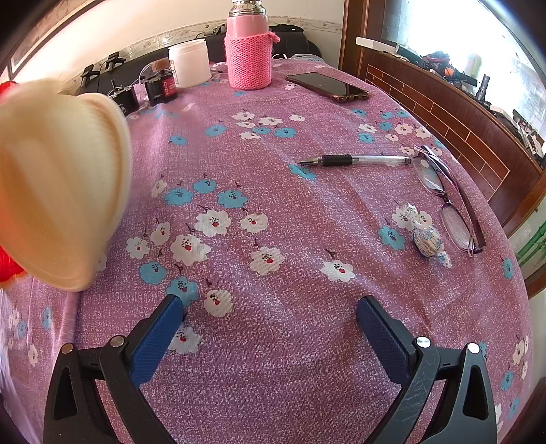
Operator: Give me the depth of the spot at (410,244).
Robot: 134 millimeters.
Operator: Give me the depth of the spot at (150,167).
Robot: 184 millimeters.
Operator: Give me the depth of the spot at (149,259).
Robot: 129 millimeters.
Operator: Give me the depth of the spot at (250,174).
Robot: 172 millimeters.
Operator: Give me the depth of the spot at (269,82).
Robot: 304 millimeters.
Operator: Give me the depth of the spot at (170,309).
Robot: 91 millimeters.
